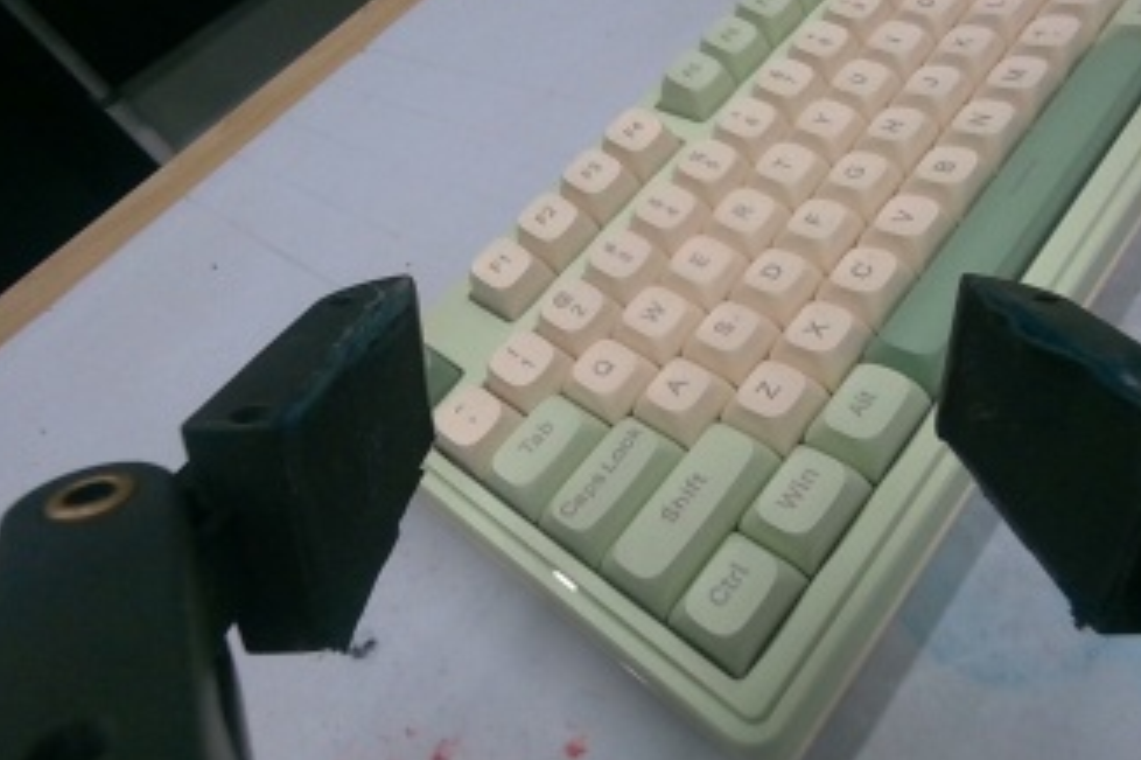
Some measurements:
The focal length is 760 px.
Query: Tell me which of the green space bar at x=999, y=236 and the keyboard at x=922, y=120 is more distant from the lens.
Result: keyboard
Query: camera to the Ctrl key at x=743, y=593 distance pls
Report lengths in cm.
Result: 14.1
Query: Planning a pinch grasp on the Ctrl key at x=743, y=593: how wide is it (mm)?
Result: 16
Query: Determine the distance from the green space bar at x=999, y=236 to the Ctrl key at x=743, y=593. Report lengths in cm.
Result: 9.9
